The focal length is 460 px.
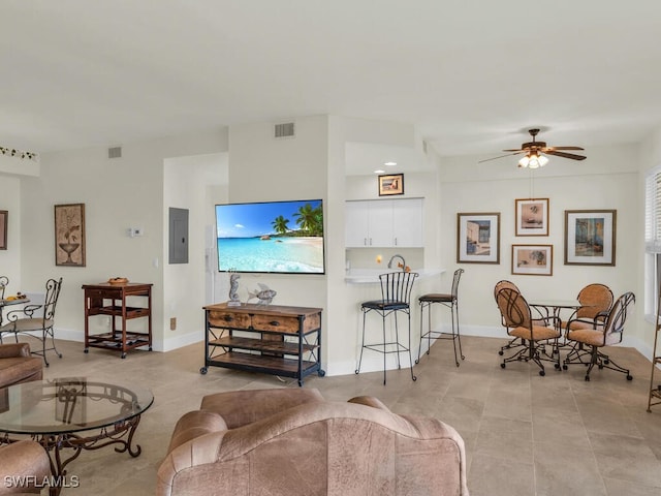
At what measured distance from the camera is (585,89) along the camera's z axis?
399 cm

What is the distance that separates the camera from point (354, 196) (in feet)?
23.9

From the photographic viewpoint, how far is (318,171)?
189 inches

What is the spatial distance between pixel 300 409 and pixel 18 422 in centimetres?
197

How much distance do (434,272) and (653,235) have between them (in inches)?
103

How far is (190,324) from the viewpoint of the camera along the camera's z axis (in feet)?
20.7

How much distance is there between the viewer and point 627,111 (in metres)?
4.62

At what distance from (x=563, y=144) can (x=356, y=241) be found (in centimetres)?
319

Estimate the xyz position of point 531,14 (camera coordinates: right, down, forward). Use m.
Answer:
(1.17, -1.36, 2.72)

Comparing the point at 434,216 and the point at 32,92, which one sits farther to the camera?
the point at 434,216

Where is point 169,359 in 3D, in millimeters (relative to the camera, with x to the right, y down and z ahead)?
(-1891, 1307, 5469)

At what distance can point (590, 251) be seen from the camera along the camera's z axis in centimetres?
634

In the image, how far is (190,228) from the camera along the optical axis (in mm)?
6305

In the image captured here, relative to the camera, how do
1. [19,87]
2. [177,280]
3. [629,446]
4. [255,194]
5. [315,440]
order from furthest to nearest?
1. [177,280]
2. [255,194]
3. [19,87]
4. [629,446]
5. [315,440]

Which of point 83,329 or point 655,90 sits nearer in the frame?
point 655,90

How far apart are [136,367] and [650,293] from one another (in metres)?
6.09

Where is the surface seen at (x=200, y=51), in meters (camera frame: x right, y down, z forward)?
(-0.90, -1.37, 3.23)

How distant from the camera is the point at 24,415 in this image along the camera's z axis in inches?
101

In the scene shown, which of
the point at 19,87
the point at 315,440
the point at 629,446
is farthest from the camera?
the point at 19,87

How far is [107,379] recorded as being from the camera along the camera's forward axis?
15.3ft

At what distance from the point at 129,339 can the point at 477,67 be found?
201 inches

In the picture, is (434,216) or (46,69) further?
(434,216)

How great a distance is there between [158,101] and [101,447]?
9.90 ft
